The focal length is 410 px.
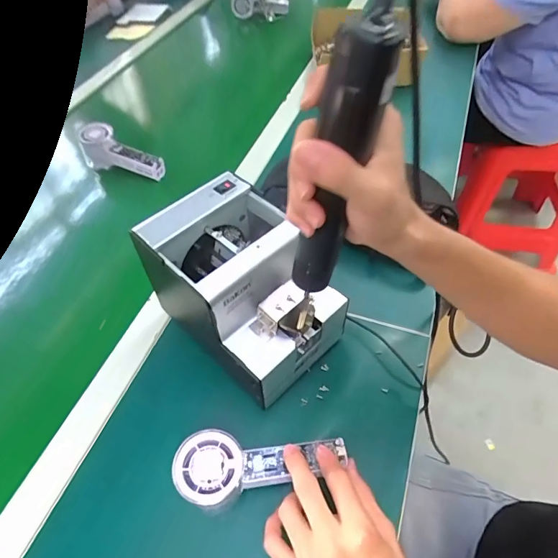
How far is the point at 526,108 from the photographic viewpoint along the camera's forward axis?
1.073m

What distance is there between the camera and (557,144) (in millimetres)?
1146

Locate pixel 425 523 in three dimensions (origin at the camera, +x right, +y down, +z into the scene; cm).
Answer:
(17.5, 29.2, 48.9)

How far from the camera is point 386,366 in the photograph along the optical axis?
0.447m

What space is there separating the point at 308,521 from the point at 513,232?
1386 mm

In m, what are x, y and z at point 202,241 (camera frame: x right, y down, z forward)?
(-0.078, -0.038, 0.418)

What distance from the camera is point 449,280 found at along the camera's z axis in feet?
1.102

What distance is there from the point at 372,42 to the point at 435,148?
1024 mm

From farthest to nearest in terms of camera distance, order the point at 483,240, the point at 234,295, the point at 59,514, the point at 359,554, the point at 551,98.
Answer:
the point at 483,240 → the point at 551,98 → the point at 59,514 → the point at 234,295 → the point at 359,554

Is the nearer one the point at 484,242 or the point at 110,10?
the point at 110,10

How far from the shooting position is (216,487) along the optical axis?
13.05 inches

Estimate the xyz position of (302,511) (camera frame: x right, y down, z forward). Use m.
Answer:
(0.018, 0.178, 0.313)

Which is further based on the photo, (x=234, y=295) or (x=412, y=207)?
(x=234, y=295)

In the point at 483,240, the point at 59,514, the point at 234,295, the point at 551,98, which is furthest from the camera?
the point at 483,240

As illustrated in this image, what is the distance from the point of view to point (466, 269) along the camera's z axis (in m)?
0.323

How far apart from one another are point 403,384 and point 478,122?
102.9cm

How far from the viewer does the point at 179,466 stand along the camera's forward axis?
33.9cm

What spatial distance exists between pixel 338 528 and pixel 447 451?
115.3 centimetres

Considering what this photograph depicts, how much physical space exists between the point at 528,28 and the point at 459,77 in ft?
0.532

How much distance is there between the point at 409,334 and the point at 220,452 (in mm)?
254

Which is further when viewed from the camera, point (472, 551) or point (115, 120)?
point (115, 120)

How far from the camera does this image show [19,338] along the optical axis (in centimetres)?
56.3

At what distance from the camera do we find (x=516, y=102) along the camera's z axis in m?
1.075
